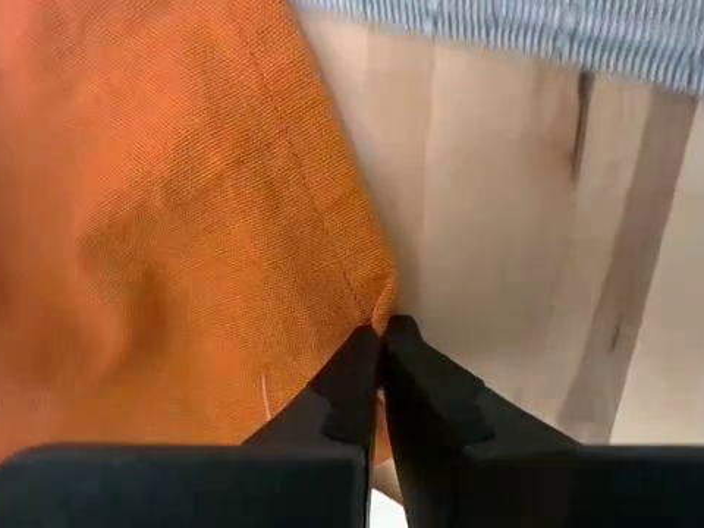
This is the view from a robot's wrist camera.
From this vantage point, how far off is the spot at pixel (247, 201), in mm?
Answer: 102
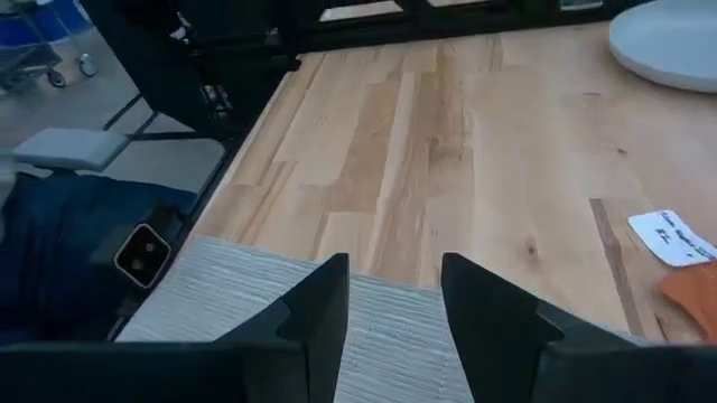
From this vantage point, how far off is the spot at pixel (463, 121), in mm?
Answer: 399
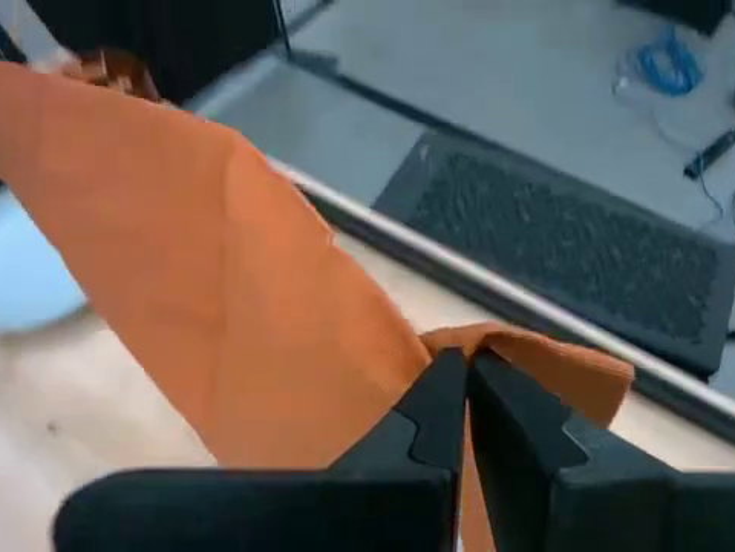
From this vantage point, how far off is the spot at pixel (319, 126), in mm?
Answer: 1819
